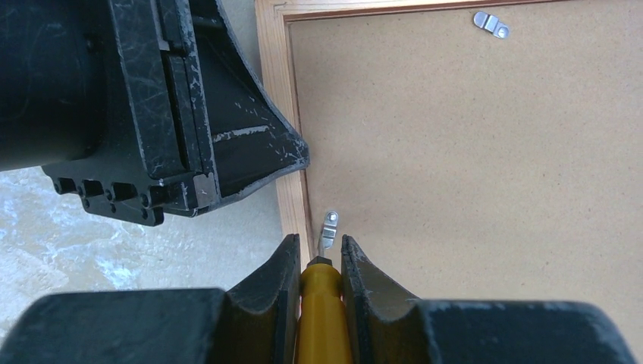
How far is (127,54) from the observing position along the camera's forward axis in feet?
0.255

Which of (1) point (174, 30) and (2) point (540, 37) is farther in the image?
(2) point (540, 37)

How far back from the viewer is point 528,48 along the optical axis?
18.6cm

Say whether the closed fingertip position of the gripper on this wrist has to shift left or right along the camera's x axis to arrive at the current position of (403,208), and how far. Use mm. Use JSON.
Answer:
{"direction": "right", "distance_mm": 48}

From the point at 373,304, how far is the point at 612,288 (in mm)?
245

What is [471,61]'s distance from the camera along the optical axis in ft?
0.605

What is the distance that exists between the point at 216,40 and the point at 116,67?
0.152 feet

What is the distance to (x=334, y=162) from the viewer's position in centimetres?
19.1

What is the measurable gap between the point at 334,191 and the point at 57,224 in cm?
16.6

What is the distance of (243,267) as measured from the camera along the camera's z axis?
20.8cm

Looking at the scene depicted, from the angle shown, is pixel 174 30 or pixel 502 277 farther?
pixel 502 277

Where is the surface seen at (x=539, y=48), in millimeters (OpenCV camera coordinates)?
(121, -79, 186)

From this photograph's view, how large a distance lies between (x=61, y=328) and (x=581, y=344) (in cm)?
5.1

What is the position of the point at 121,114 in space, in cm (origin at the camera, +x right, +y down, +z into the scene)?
(-5.3, -1.9, 8.4)

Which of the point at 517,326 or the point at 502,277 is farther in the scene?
the point at 502,277

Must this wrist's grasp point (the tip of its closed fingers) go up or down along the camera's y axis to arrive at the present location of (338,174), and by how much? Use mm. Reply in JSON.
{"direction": "up", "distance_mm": 33}

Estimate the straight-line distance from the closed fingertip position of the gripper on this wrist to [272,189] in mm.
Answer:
64

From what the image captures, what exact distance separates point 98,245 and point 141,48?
16.6 cm

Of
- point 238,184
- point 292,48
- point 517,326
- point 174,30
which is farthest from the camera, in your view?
point 292,48

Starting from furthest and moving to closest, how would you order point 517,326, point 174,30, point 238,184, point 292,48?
point 292,48 → point 238,184 → point 174,30 → point 517,326

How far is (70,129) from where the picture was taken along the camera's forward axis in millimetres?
82

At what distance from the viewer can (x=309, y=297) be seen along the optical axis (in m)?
0.104

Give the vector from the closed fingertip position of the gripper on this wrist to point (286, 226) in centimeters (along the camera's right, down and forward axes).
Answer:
(-2.1, -0.4, 3.9)

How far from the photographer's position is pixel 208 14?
0.110 m

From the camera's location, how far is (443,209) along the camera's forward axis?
20.2 cm

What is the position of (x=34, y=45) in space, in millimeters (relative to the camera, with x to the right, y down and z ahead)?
(-64, -31, 71)

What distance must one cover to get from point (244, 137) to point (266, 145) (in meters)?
0.014
